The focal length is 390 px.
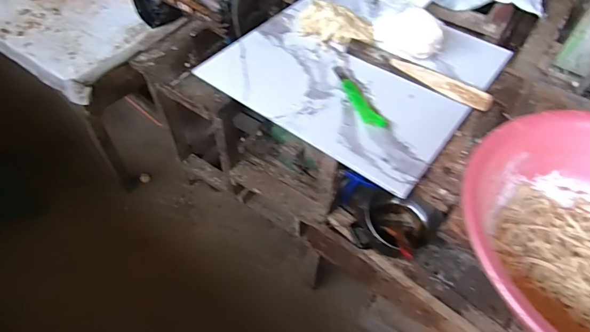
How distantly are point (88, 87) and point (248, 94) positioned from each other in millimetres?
669

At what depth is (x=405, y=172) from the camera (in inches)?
25.36

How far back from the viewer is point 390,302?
1.043 meters

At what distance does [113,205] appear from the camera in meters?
1.502

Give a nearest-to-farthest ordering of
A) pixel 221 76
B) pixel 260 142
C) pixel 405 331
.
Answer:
1. pixel 221 76
2. pixel 405 331
3. pixel 260 142

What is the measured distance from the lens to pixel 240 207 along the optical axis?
1.519m

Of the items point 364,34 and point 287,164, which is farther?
point 287,164

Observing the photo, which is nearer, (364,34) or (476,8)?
(364,34)

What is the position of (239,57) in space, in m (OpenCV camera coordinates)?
(-0.120, -0.233, 0.830)

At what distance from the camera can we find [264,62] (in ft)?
2.706

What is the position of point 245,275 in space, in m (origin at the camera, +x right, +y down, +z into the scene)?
(-0.186, 0.406, 1.437)

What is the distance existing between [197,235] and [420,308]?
35.29 inches

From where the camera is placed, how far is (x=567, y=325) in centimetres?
50.5

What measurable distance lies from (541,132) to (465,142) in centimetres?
12.7

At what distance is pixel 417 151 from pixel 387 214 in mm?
335

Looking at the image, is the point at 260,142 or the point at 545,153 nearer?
the point at 545,153

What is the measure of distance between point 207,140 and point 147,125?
2.078 feet

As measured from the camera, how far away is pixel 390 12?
831 millimetres

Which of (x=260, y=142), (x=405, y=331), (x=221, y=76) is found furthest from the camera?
(x=260, y=142)

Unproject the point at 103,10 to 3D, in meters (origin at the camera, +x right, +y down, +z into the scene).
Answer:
(-0.660, -0.533, 1.328)

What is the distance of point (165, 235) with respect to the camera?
1.503 meters

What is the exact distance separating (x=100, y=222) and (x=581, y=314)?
145.2 cm

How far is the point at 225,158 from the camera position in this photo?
1.235 metres
